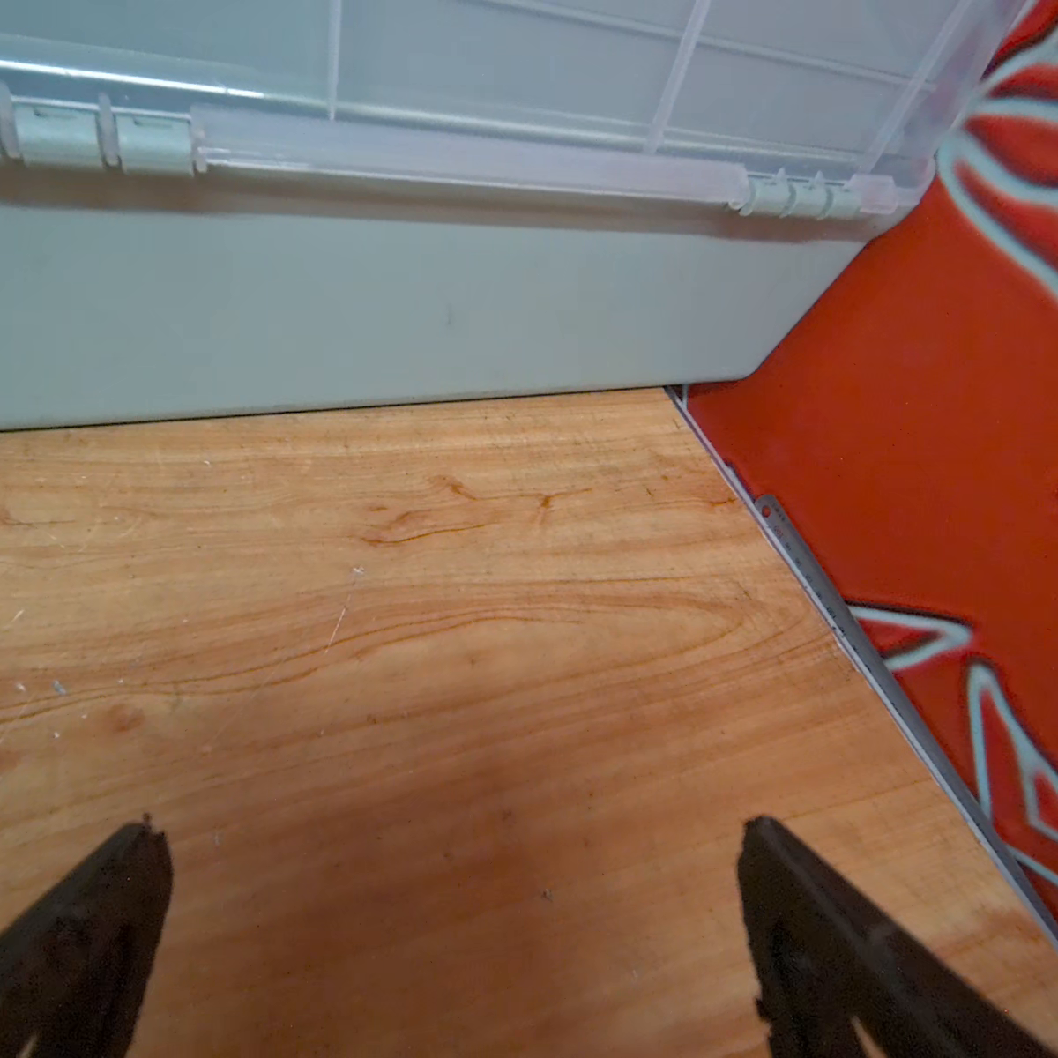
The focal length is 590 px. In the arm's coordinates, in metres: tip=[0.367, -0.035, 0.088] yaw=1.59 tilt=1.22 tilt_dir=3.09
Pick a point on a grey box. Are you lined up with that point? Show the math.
Grey box: at (260, 302)
Where the gripper would land if it went straight down: (391, 945)
Gap right in the picture ≈ -0.066 m
Gap up in the picture ≈ 0.157 m
Picture right, in the arm's axes = (cos(yaw), sin(yaw)) = (cos(1.59), sin(1.59)) = (-0.019, 1.000)
Picture up, in the arm's axes = (-sin(yaw), cos(yaw)) = (-1.000, -0.019)
Move = gap right × picture right + gap up × picture up = -0.066 × (-0.019, 1.000) + 0.157 × (-1.000, -0.019) = (-0.156, -0.069) m
Goal = tip + move = (0.367, -0.035) + (-0.156, -0.069) = (0.211, -0.104) m
Distance to move = √((-0.156)² + (-0.069)²) = 0.171 m
Lined up (within 0.02 m)? 0.171 ≥ 0.02, so no
